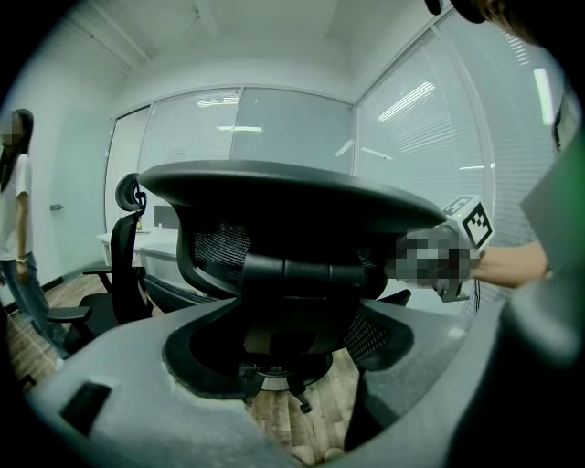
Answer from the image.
Operator: What margin of depth does pixel (212, 158) have over pixel (414, 167)?
A) 128.7 centimeters
B) 36.1 centimeters
C) 84.2 centimeters
D) 55.2 centimeters
Robot: D
Operator: From where this photo was taken, how far away is pixel (174, 154)?
A) 50.5 centimeters
B) 110.4 centimeters
Robot: B
Operator: Please tell me the depth of pixel (239, 137) as seen from the camera.
A) 554.4 centimeters
B) 53.9 centimeters
C) 117.3 centimeters
D) 255.0 centimeters
Robot: C
Operator: What's the straight distance from pixel (174, 154) over to pixel (212, 158)?
A) 31.4 centimeters
B) 50.3 centimeters
Robot: B
Operator: Check whether the distance from the camera to pixel (296, 132) exceeds 200 centimeters.
A) Yes
B) No
Robot: B
Operator: Determine the distance from pixel (414, 167) to pixel (300, 118).
A) 77.7 centimeters
B) 118.3 centimeters
Robot: B
Operator: How far is pixel (311, 135) from where the picture was taken?
A) 50.4 centimeters
B) 32.1 centimeters
C) 79.3 centimeters
D) 124.7 centimeters
Robot: D
